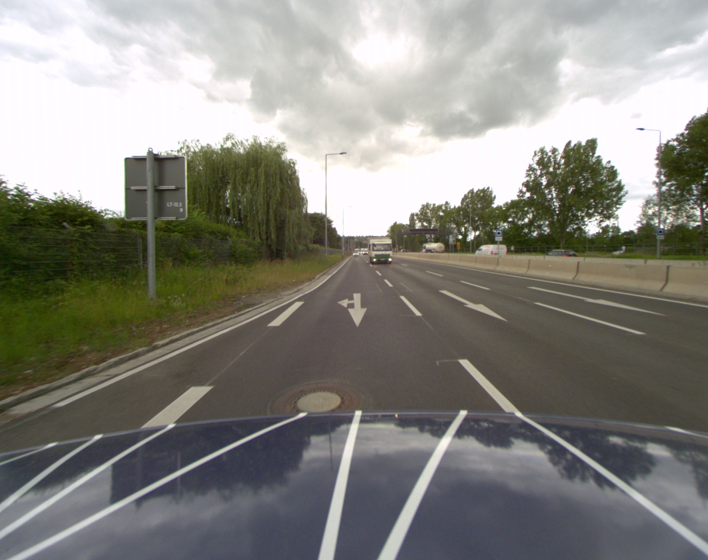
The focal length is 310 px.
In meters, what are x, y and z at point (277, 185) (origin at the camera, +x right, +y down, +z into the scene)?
(-5.74, -7.21, 23.12)

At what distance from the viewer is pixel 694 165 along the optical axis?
63.8 feet

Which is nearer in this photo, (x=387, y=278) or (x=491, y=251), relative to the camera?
(x=387, y=278)

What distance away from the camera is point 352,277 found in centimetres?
1880

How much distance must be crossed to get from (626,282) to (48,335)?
1458 cm

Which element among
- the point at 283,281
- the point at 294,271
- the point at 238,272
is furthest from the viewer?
the point at 294,271

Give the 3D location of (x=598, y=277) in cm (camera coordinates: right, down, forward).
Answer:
(875, -12, 1099)

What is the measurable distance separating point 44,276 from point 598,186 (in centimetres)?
5510

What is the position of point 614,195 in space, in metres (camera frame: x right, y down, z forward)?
(36.28, -11.86, 41.84)

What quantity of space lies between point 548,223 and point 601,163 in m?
13.4

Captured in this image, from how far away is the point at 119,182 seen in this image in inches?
331

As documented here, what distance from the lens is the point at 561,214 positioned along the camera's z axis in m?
48.1

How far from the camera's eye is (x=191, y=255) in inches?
532

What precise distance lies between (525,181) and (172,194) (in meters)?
52.7

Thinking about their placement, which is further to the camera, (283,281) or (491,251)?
(491,251)

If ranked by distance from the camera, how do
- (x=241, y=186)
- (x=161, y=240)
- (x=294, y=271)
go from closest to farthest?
1. (x=161, y=240)
2. (x=294, y=271)
3. (x=241, y=186)

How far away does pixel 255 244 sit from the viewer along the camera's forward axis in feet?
72.5

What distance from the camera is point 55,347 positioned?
5493 millimetres

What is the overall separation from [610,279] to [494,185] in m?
72.8

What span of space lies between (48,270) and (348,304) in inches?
308

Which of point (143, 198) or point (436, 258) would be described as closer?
point (143, 198)

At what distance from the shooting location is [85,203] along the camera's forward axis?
9937 mm

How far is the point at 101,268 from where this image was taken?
10.5m
